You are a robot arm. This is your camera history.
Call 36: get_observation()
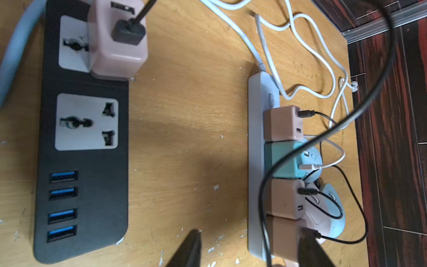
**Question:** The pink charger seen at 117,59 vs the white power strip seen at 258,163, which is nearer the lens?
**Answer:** pink charger

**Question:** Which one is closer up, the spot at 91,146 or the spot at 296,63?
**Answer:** spot at 91,146

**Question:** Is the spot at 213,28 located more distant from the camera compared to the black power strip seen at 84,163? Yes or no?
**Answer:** Yes

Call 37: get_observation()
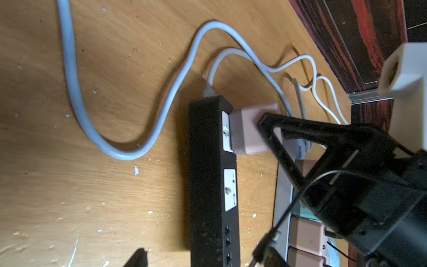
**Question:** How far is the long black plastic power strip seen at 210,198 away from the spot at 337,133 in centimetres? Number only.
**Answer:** 11.1

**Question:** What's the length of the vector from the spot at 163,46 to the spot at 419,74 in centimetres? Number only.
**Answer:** 20.3

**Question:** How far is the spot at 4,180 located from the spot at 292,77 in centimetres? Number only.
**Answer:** 43.0

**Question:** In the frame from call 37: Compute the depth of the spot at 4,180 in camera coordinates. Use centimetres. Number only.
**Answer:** 10.8

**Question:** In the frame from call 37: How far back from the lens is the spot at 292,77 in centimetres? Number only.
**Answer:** 40.7

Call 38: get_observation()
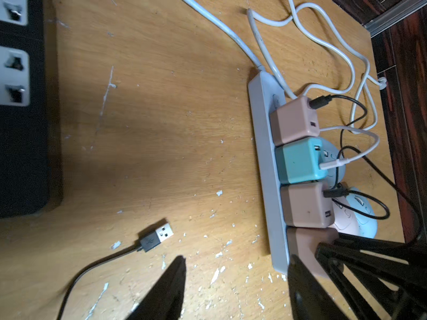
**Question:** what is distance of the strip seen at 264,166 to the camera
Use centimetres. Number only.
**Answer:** 21.0

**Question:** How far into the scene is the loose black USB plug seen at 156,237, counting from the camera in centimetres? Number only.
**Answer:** 16.6

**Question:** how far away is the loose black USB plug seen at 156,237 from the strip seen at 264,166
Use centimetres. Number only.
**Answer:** 13.4

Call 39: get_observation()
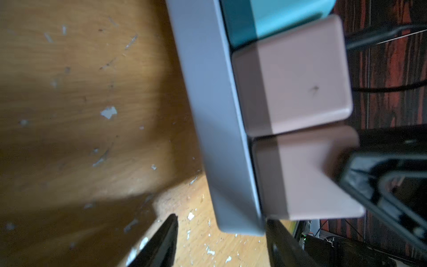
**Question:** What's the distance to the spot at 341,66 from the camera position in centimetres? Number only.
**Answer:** 6.0

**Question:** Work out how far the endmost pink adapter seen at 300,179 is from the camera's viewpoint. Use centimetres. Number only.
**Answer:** 7.1

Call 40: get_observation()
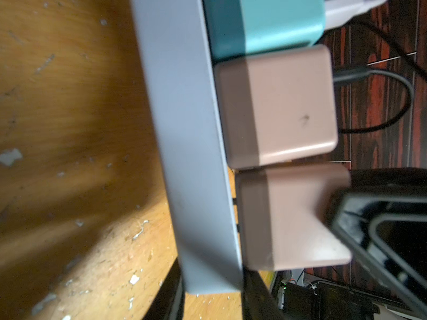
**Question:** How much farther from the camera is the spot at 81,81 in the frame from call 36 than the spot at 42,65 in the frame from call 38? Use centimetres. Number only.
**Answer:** 2.7

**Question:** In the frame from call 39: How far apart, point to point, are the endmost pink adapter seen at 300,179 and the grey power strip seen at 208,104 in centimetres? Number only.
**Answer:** 5.5

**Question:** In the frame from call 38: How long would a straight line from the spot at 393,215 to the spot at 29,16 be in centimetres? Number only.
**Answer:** 68.0

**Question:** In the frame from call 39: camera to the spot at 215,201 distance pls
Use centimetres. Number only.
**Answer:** 8.4

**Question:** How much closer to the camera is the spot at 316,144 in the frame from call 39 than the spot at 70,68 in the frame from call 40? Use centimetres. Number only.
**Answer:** 2.0

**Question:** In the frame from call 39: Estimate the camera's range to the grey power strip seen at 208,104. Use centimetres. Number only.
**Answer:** 7.4

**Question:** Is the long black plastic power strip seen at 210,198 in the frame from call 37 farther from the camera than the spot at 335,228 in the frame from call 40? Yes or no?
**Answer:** Yes

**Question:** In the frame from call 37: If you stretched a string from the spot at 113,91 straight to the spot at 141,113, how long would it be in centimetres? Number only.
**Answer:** 2.9

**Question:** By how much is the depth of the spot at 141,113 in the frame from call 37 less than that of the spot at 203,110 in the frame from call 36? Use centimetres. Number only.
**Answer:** 7.7

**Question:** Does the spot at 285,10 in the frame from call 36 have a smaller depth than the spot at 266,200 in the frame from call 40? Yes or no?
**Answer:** No

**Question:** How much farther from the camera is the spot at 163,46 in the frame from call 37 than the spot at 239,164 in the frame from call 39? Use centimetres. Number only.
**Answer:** 12.2

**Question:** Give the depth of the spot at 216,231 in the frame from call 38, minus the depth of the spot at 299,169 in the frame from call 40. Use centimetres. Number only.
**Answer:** 12.4

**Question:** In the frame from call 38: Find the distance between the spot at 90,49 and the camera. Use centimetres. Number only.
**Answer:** 16.6

